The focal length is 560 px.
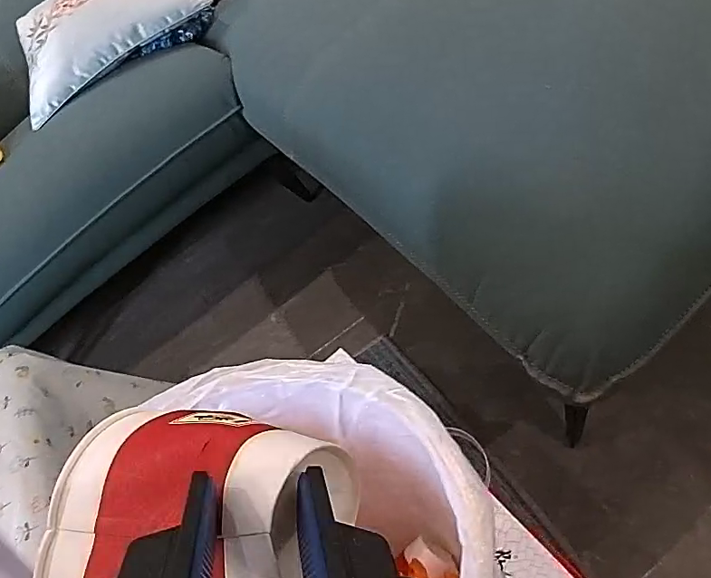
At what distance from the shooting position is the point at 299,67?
2.405 feet

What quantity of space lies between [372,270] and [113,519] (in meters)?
0.886

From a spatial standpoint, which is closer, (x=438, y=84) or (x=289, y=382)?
(x=289, y=382)

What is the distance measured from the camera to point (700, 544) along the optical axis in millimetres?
549

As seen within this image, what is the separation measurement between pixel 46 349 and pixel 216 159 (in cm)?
63.9

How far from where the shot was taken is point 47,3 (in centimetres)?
102.5

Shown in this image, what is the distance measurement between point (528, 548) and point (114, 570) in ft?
1.317

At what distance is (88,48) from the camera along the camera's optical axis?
3.041 feet

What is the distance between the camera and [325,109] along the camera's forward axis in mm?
662

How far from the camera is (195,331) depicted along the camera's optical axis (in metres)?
1.063

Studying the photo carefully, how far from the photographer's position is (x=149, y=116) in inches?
34.55

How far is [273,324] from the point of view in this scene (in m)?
1.007

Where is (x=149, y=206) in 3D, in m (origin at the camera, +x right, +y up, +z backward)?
(-0.353, 0.151, -0.929)

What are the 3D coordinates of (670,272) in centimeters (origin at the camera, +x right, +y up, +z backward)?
(26.1, 2.0, -41.1)

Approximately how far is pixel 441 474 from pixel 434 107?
412 millimetres

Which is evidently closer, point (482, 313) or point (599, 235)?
point (599, 235)

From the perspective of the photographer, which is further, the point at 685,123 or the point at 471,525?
the point at 685,123
